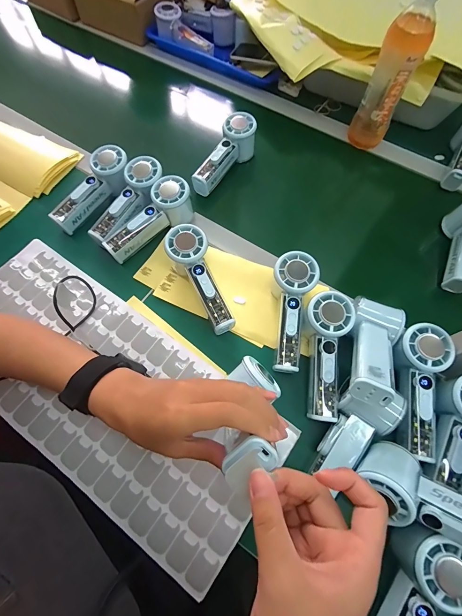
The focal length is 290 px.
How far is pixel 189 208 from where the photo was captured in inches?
18.79

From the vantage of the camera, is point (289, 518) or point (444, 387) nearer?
point (289, 518)

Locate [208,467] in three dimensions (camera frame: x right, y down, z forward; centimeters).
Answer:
(-2.6, 18.4, 33.8)

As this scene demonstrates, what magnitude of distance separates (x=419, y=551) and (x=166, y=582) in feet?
0.86

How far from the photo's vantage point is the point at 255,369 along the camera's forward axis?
32.6cm

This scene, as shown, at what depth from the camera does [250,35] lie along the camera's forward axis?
0.65 metres

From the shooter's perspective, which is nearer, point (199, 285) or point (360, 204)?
point (199, 285)

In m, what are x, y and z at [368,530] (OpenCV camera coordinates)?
(0.084, 0.135, 0.178)

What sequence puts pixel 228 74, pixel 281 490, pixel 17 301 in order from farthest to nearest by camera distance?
pixel 228 74 → pixel 17 301 → pixel 281 490

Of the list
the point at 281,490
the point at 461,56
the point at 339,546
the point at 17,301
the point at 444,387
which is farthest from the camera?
the point at 461,56

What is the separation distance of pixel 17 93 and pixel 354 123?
1.43 metres

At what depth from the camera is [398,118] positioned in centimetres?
56.8

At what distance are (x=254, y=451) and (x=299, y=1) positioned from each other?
32.55 inches

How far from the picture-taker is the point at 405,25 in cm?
41.2

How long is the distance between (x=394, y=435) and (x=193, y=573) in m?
0.27

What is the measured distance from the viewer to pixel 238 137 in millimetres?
499

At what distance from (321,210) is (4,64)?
1315 mm

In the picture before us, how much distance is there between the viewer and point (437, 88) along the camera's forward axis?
19.54 inches

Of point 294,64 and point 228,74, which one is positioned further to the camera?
point 228,74

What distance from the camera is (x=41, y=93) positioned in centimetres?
124.5

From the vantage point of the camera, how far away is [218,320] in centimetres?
38.3

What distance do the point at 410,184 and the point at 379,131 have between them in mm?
466

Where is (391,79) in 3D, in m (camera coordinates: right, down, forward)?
(0.245, -0.349, 0.448)
